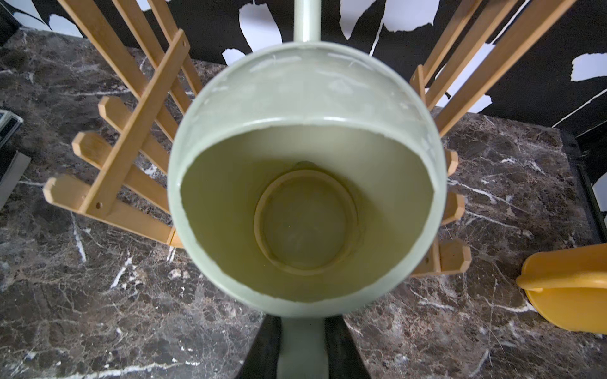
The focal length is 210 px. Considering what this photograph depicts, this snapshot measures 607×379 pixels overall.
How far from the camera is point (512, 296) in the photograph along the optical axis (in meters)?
0.296

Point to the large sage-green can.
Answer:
[305,180]

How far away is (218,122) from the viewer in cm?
6.4

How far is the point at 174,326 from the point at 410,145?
0.323 m

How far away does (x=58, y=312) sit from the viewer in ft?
0.867

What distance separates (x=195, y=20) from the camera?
14.48 inches

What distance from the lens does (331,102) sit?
6.0 centimetres

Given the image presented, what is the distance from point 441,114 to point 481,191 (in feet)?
0.812

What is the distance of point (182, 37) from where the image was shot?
24.4 centimetres

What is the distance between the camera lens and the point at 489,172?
14.47 inches

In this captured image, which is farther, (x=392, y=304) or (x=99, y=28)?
(x=392, y=304)

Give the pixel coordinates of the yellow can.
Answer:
(568,288)

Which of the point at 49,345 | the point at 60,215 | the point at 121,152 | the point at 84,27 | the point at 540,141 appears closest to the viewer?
the point at 84,27

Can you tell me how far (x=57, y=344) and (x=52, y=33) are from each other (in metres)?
0.560

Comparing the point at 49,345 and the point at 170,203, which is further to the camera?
the point at 49,345

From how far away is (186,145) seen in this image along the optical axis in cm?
6.9

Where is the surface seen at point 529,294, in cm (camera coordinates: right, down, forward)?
(31.4, 12.8, 29.0)

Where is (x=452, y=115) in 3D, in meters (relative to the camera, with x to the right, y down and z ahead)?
(0.126, -0.062, 0.176)

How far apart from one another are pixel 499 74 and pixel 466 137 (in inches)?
12.31
